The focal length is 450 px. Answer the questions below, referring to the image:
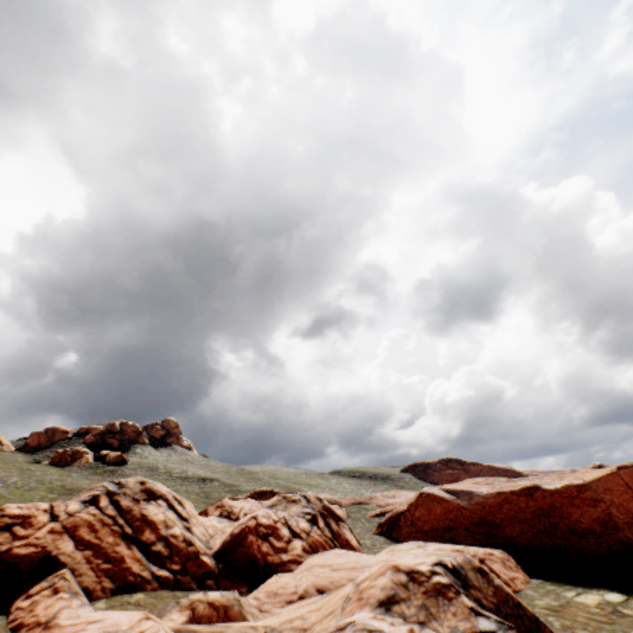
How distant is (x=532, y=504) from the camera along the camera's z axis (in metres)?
45.7

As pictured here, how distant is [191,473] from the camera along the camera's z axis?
72.9m

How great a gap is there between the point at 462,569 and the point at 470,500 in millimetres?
30907

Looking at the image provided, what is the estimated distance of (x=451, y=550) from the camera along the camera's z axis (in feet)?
110

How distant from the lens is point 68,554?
27198 mm

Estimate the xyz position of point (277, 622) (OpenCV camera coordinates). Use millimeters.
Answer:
(-1804, 13983, 19024)

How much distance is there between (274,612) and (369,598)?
11906 mm

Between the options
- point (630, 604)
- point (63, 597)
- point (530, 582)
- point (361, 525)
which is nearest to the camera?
point (63, 597)

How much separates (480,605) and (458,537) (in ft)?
108

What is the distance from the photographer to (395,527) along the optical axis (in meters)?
49.3

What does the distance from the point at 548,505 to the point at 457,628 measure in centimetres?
3645

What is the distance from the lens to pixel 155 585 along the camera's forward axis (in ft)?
92.0

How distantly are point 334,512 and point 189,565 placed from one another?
54.7 ft

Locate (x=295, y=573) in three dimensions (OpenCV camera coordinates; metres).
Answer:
(-1.51, 17.99, 29.36)

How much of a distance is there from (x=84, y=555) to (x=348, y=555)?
60.8ft

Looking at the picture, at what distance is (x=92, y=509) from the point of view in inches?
1226

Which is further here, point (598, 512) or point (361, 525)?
point (361, 525)

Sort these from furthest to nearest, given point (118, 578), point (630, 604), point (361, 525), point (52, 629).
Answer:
point (361, 525), point (630, 604), point (118, 578), point (52, 629)

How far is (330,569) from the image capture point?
30045mm

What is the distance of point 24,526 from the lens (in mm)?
28941

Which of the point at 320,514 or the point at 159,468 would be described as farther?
the point at 159,468

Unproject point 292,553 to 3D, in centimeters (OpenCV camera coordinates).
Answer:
(-194, 1882, 3350)

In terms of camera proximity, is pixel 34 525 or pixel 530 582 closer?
pixel 34 525
